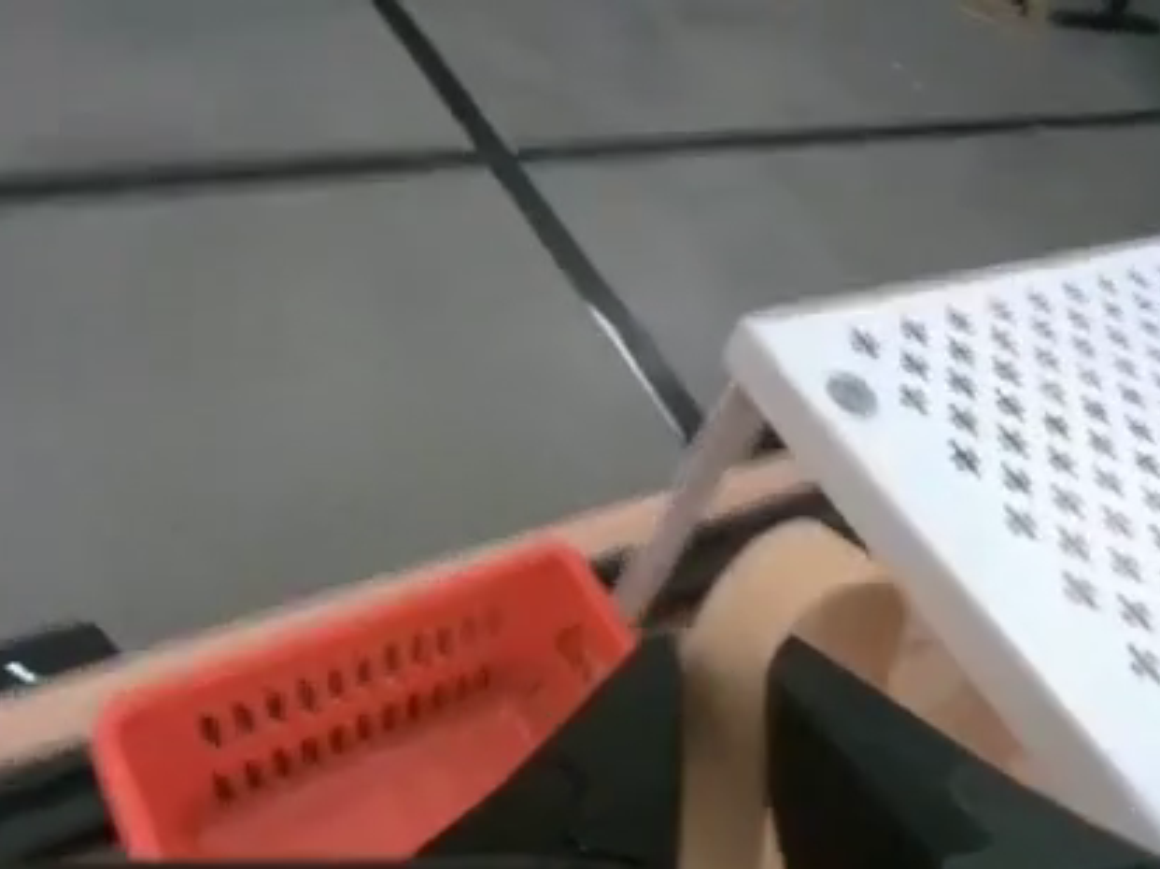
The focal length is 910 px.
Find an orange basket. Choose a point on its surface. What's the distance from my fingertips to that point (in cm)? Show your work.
Where the fingertips would meet: pixel (732, 672), depth ≈ 11.0 cm
Orange basket: pixel (315, 752), depth ≈ 22.5 cm
Forward = object depth - fingertip depth = 22.5 - 11.0 = 11.5 cm
Right of the fingertips ≈ -9.3 cm
Down from the fingertips ≈ 4.0 cm
Distance = √(forward² + right² + down²) = √(11.5² + (-9.3)² + 4.0²) = 15.3 cm
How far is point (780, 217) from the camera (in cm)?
219.9
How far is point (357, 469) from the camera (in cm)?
137.5
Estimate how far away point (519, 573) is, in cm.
22.6
